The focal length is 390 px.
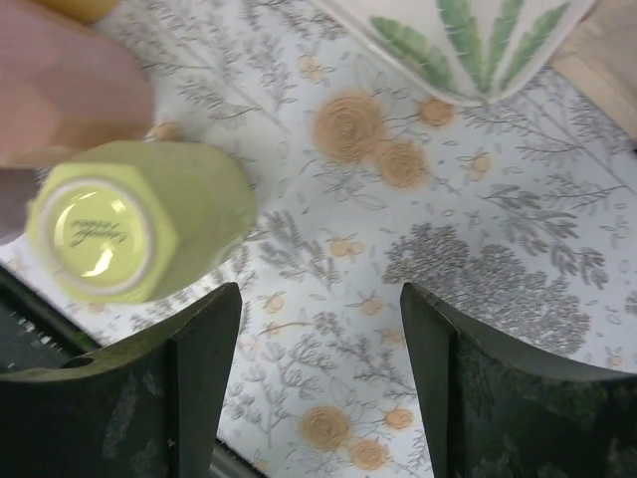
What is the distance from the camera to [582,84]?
0.234 meters

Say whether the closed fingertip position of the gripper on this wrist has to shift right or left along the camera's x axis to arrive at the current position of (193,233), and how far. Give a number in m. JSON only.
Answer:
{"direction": "left", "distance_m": 0.054}

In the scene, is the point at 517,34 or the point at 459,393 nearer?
the point at 459,393

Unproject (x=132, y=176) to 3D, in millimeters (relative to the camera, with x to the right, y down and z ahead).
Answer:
(-74, -26, 150)

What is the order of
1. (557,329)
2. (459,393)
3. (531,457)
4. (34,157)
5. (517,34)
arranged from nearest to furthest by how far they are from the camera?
(531,457), (459,393), (34,157), (517,34), (557,329)

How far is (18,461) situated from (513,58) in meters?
0.275

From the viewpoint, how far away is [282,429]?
0.298m

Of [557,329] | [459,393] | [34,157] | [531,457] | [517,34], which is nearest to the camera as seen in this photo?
[531,457]

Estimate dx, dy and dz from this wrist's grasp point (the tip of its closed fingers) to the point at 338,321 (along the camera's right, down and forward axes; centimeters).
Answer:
(1.3, 3.6, 12.8)

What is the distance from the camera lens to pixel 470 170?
0.826ft

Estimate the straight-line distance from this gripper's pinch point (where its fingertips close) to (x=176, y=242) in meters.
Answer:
0.061

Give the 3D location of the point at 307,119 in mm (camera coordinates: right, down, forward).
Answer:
(-10, -79, 248)

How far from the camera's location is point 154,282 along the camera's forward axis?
0.159 m

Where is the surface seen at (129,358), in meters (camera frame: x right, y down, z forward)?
(-0.039, 0.023, 0.078)

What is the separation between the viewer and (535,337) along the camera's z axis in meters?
0.275

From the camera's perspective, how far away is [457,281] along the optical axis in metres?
0.268

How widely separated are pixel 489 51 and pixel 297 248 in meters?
0.171

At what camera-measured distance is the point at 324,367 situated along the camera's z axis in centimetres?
28.6

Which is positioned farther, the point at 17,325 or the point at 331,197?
the point at 17,325

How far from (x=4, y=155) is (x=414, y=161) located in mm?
216

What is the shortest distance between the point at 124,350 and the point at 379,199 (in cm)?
19.8

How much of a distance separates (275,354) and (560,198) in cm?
22.3

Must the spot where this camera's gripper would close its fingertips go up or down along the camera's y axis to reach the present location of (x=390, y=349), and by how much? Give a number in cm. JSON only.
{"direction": "down", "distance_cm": 5.7}

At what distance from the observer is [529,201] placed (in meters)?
0.255

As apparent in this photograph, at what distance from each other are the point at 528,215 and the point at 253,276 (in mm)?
190

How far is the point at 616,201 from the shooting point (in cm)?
25.3

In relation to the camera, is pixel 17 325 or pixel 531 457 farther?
pixel 17 325
